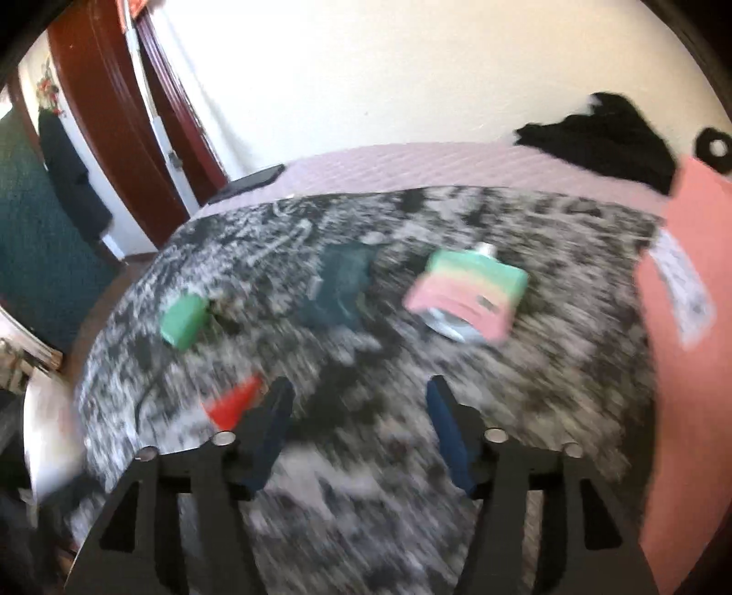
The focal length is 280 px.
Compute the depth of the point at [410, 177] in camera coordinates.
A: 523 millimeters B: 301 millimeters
B
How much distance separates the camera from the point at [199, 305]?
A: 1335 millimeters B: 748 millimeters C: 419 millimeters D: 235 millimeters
D
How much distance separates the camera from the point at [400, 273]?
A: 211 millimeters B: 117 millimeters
A
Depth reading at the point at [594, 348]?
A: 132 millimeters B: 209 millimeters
A
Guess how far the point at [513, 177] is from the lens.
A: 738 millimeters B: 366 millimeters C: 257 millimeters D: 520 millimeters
C
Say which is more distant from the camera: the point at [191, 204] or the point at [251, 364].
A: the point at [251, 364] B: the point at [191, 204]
B
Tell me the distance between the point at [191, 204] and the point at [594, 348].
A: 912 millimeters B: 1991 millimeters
A
